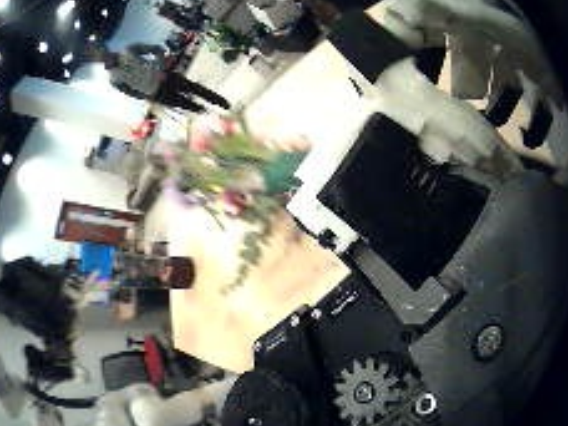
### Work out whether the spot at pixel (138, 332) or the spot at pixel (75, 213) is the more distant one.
the spot at pixel (75, 213)

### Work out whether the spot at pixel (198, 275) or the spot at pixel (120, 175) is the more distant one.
the spot at pixel (120, 175)

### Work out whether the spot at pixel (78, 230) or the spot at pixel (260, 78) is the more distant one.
the spot at pixel (78, 230)

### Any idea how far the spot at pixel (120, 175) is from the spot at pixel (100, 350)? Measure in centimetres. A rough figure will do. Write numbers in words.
three hundred eighty-three centimetres

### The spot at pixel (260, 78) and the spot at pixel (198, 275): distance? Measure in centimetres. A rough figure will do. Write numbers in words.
two hundred seven centimetres

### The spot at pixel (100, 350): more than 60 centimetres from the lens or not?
yes

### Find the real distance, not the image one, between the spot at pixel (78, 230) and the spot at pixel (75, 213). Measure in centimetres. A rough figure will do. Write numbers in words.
forty-two centimetres

